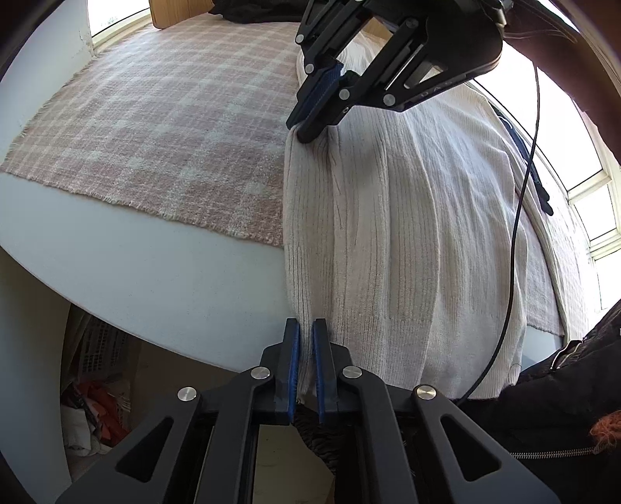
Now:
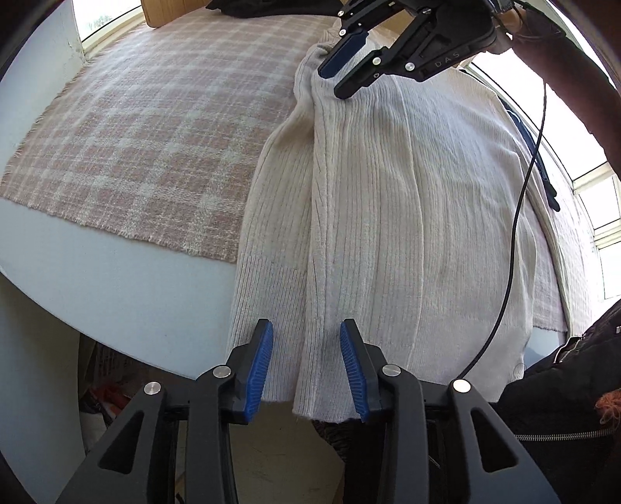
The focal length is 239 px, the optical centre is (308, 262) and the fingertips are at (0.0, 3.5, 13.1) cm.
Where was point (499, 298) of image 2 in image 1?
[493, 290]
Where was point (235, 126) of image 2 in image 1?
[222, 111]
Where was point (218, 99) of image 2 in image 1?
[209, 90]
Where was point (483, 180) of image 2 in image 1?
[470, 173]
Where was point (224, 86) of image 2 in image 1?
[216, 79]
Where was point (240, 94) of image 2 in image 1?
[230, 86]
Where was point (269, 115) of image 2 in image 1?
[254, 104]
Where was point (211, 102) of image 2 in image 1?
[203, 92]
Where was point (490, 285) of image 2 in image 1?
[482, 274]
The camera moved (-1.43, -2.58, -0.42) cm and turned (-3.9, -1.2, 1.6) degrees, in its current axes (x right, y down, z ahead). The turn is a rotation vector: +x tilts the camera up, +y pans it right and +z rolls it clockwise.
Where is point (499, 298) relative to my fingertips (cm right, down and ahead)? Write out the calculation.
In image 1: (493, 290)
Lens distortion: too large to triangulate
Depth ≈ 15.1 cm
Right of the camera ≈ 16.1 cm
Down from the camera ≈ 3.1 cm
Offset = (right, down, depth) − fingertips = (16.1, 3.1, 15.1) − (0.0, 3.5, 13.1) = (16.1, -0.4, 2.0) cm
Between the fingers? no
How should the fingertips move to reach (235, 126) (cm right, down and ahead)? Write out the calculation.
In image 1: (222, 111)
Lens distortion: too large to triangulate
Depth ≈ 14.4 cm
Right of the camera ≈ -5.2 cm
Down from the camera ≈ -9.7 cm
Offset = (right, down, depth) − fingertips = (-5.2, -9.7, 14.4) − (0.0, 3.5, 13.1) = (-5.2, -13.2, 1.3) cm
Between the fingers? no
